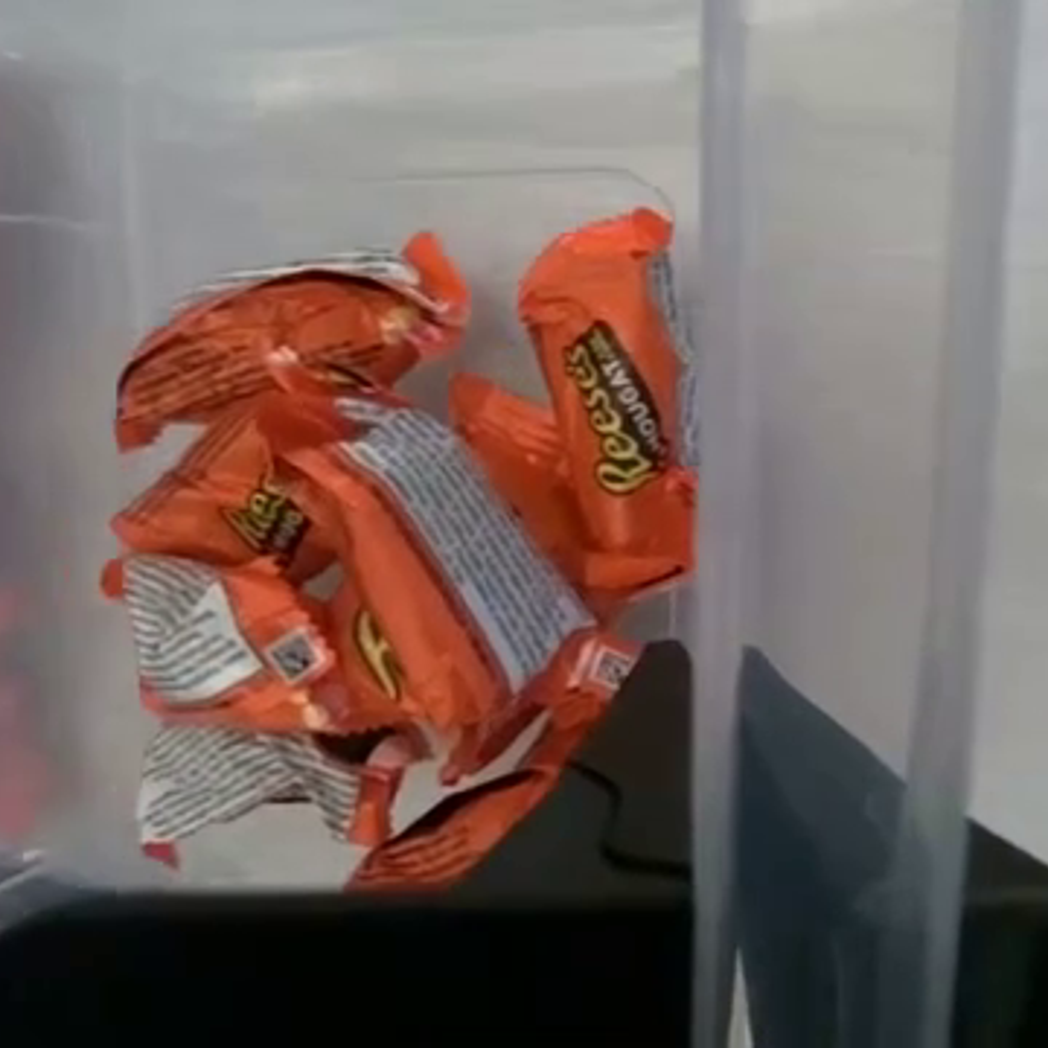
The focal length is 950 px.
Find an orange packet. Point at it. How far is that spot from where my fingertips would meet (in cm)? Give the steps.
Where the fingertips would meet: at (718, 684), depth ≈ 10.9 cm
Orange packet: at (601, 315), depth ≈ 14.0 cm
Forward = object depth − fingertip depth = 14.0 − 10.9 = 3.1 cm
Right of the fingertips ≈ -1.4 cm
Down from the fingertips ≈ -4.9 cm
Distance = √(forward² + right² + down²) = √(3.1² + (-1.4)² + (-4.9)²) = 6.0 cm
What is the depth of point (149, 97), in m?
0.233
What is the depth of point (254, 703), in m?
0.136
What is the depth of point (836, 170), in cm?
19.3
